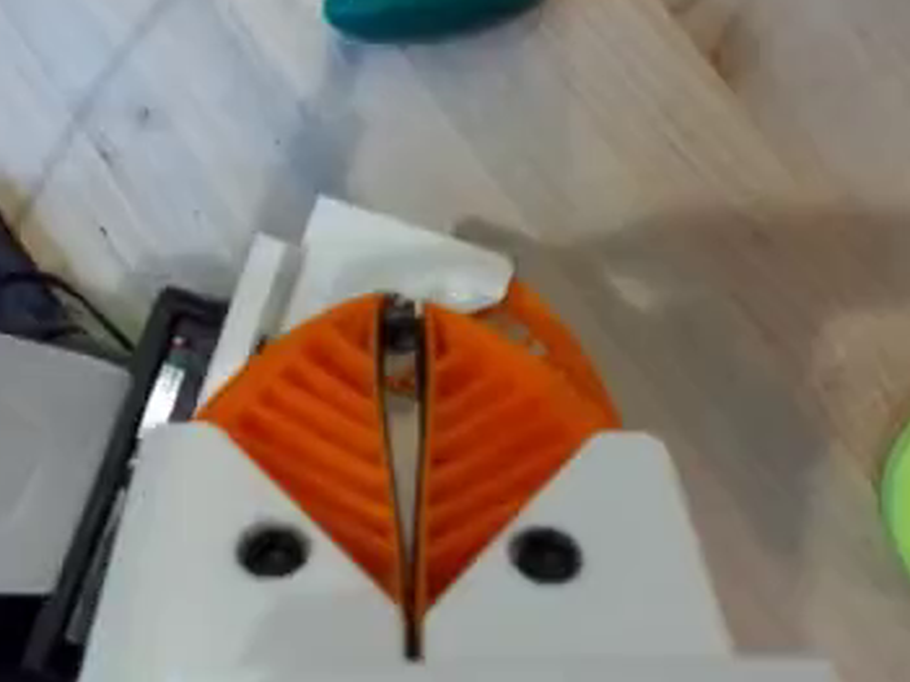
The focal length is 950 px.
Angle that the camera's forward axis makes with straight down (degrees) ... 13
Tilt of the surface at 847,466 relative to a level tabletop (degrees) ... 0
